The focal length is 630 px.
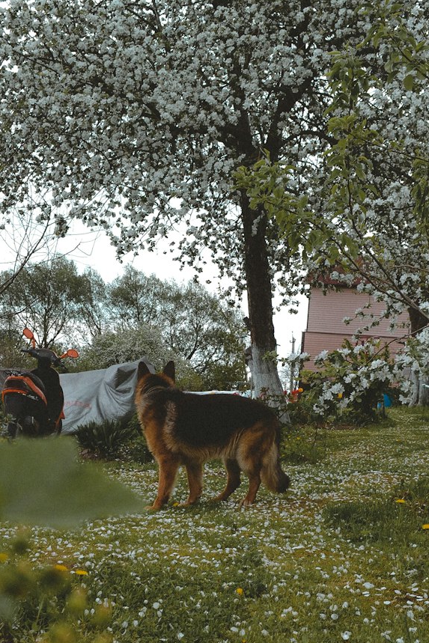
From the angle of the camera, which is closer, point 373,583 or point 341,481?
point 373,583

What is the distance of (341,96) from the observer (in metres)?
4.11

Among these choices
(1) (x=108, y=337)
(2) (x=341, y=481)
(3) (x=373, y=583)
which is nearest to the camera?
(3) (x=373, y=583)

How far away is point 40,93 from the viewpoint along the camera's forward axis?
12.0m

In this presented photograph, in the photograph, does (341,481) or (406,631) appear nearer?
(406,631)

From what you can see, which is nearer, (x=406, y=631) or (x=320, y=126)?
(x=406, y=631)

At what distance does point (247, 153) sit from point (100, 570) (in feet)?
32.1

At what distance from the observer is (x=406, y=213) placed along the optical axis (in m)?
11.4

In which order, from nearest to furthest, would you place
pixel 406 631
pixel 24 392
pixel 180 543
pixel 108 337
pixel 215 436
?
pixel 406 631 → pixel 180 543 → pixel 215 436 → pixel 24 392 → pixel 108 337

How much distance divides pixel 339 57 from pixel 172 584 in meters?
3.49

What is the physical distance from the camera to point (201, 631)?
3402mm

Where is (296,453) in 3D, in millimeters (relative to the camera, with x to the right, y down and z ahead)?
(1428, 2328, 10747)

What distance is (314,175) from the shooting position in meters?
11.6

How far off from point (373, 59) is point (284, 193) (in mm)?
8454

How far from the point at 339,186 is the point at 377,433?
1180 centimetres

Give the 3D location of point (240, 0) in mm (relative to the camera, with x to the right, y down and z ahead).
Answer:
(470, -5746, 12410)

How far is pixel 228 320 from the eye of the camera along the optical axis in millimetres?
43870

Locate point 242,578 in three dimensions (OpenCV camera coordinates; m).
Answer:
(0.21, 1.86, 4.33)

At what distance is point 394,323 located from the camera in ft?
32.6

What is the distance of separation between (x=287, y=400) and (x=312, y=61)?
6073mm

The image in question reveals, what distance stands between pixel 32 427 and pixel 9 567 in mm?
11249

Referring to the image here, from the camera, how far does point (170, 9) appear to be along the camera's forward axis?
12901mm

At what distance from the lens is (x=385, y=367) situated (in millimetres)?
5756
